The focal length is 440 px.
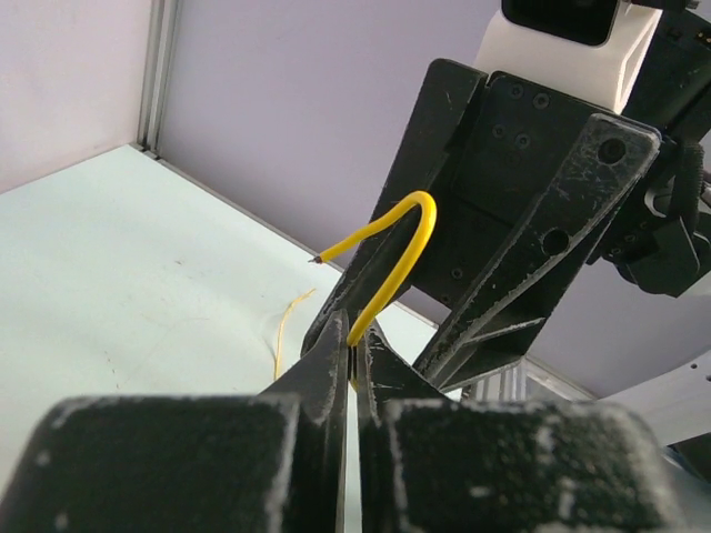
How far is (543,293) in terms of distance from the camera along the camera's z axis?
6.57 inches

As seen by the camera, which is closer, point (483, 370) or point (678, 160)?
point (483, 370)

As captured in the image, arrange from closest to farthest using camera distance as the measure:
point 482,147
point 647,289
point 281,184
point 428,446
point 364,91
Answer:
point 428,446 → point 482,147 → point 647,289 → point 364,91 → point 281,184

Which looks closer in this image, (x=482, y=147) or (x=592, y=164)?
(x=592, y=164)

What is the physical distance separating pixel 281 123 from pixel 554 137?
25.20 inches

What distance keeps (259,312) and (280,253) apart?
14.0 centimetres

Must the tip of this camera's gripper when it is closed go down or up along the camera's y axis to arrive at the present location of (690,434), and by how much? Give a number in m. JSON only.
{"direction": "down", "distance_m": 0.134}

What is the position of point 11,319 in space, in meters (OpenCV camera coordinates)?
(-0.382, 0.054, 0.472)

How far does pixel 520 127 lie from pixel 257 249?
1.965 feet

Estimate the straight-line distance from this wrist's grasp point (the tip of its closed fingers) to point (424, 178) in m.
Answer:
0.061

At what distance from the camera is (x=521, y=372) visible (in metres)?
0.769

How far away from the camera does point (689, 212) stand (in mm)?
225

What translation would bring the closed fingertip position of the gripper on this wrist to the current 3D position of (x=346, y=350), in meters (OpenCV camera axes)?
(-0.002, 0.003, -0.037)

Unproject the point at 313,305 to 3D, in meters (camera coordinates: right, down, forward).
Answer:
(-0.071, 0.056, 0.678)

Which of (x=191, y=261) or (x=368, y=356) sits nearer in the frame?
(x=368, y=356)

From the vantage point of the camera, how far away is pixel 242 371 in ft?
1.787

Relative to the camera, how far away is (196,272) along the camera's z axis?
625 mm

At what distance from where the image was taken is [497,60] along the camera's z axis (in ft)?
0.545

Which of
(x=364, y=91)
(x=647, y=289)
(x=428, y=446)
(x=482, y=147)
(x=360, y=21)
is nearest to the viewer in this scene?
(x=428, y=446)

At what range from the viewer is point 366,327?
0.408ft

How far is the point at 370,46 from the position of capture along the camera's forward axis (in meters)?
0.625

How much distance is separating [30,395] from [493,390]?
0.621 metres

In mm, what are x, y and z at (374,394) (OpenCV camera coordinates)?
(3, 23, 80)

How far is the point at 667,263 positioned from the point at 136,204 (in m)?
0.682

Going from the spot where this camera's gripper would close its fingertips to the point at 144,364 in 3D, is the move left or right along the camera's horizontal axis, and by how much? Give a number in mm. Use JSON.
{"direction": "left", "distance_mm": 246}

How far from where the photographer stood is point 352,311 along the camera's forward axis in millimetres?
161

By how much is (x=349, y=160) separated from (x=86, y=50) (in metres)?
0.403
